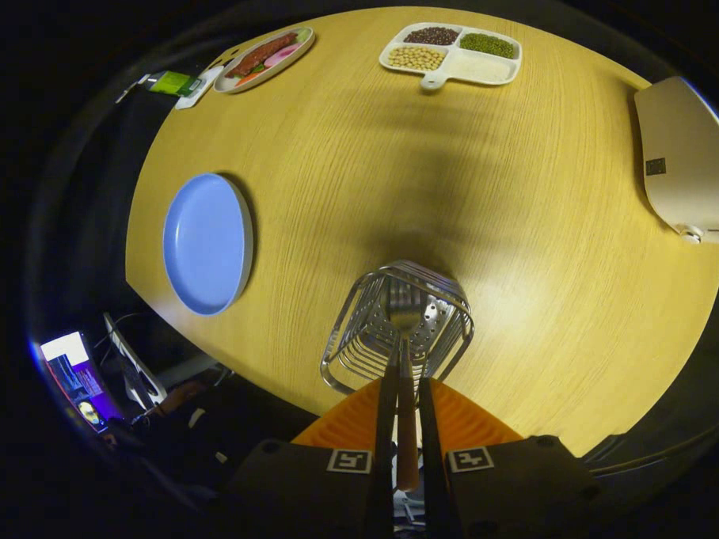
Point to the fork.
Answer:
(405,312)

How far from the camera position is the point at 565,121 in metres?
0.158

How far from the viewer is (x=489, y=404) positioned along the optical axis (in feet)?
0.739

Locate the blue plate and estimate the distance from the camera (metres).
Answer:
[205,242], 0.330 metres

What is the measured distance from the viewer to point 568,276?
18.3 centimetres

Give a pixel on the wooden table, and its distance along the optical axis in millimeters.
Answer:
[542,225], 189 millimeters

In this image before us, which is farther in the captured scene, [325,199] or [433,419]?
[325,199]

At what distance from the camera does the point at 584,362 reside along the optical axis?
0.179 metres

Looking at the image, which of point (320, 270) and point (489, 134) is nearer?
point (489, 134)

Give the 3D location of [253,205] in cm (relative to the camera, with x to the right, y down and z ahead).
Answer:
(-13.7, -9.3, 30.2)

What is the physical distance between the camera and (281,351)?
31.7cm

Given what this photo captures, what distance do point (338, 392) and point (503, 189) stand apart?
12.76 inches

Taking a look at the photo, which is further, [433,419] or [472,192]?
[472,192]

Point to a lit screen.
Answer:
(74, 375)

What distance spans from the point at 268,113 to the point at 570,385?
54.9 centimetres

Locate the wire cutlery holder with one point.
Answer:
(361,353)

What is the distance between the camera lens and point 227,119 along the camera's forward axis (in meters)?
0.314

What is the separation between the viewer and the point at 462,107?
7.89 inches

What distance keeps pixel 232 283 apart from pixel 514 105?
1.339 ft

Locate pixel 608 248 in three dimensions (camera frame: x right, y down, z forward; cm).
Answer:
(23.3, -2.9, 16.2)

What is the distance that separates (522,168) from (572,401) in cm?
30.5

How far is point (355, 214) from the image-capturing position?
0.255 metres
